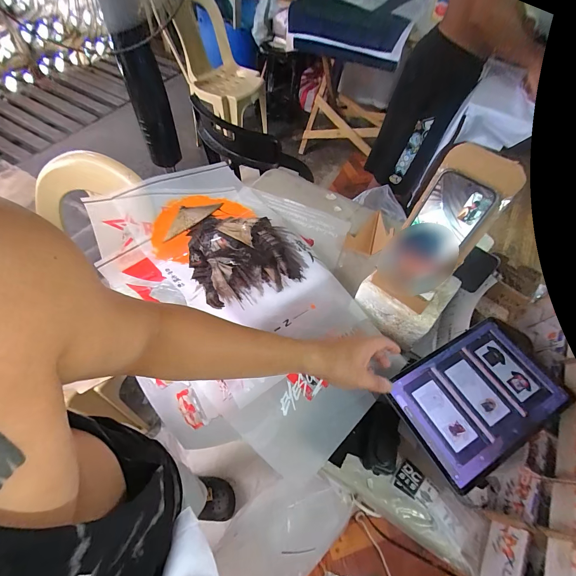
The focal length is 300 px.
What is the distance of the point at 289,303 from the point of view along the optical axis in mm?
551

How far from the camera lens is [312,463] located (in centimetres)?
47.2

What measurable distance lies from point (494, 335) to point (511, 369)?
6.1 cm

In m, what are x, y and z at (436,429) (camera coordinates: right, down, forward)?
(0.211, 0.201, 0.431)

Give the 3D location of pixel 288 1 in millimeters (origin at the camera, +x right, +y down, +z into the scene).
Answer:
(1, -1543, 1637)

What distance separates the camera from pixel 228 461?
44.89 inches

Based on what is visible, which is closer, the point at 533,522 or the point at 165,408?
the point at 533,522

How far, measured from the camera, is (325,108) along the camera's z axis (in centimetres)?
219.8

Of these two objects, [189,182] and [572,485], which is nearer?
[572,485]

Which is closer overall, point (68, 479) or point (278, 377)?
point (68, 479)

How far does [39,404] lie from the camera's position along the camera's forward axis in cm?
15.5

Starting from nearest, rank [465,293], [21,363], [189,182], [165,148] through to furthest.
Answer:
1. [21,363]
2. [465,293]
3. [189,182]
4. [165,148]

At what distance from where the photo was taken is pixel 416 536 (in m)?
0.461

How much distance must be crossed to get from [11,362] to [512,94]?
1.395m

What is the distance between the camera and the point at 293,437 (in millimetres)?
480

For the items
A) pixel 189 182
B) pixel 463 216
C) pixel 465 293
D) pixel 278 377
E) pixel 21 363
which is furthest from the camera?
pixel 189 182

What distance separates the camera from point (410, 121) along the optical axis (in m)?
1.153

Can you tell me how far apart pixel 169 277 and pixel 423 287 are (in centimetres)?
46.4

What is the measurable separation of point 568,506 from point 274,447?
39.7 cm

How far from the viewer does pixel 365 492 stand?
0.481 meters

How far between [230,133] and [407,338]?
0.842 meters

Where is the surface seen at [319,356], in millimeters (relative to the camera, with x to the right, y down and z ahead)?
(40, 87, 385)

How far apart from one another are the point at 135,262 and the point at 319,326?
1.445ft
